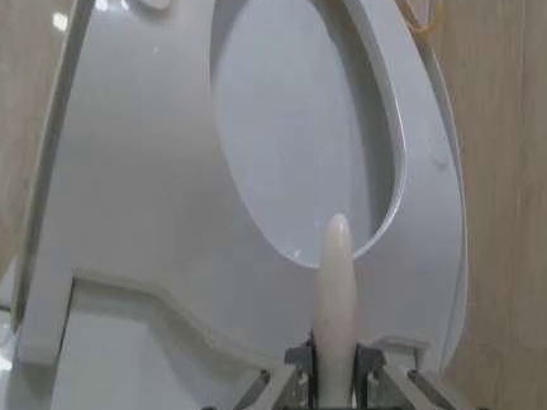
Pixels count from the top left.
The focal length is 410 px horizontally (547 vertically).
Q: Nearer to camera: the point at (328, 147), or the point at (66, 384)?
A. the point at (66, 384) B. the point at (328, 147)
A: A
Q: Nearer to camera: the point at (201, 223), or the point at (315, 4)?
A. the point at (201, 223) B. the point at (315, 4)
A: A
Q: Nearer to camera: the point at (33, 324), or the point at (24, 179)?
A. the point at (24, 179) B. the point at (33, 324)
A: B
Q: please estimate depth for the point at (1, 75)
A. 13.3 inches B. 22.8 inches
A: B
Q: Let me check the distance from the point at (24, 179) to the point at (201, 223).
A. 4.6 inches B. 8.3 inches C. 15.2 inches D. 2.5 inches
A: C
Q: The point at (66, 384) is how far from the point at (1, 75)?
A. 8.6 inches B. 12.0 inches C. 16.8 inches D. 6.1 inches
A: C
